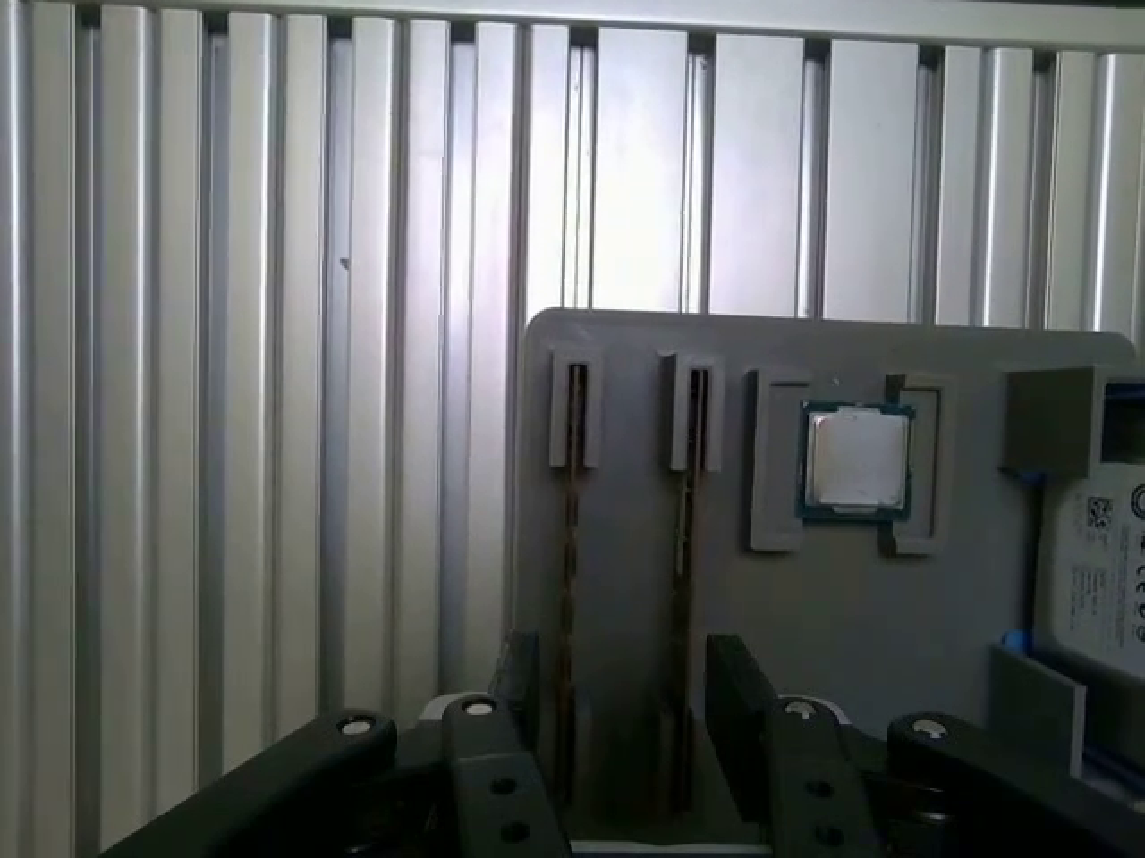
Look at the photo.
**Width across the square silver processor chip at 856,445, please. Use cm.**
Approximately 3.2 cm

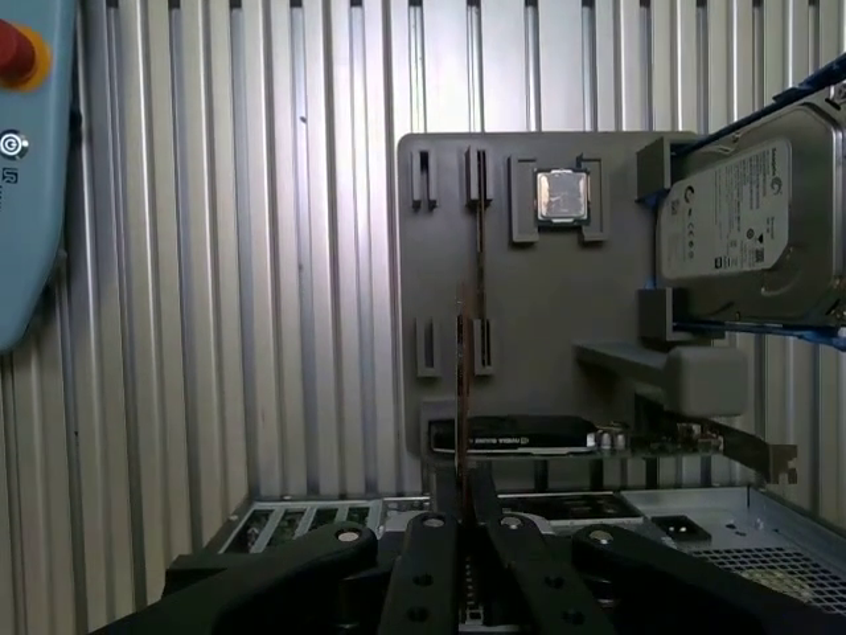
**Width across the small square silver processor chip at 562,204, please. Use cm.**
Approximately 3.3 cm

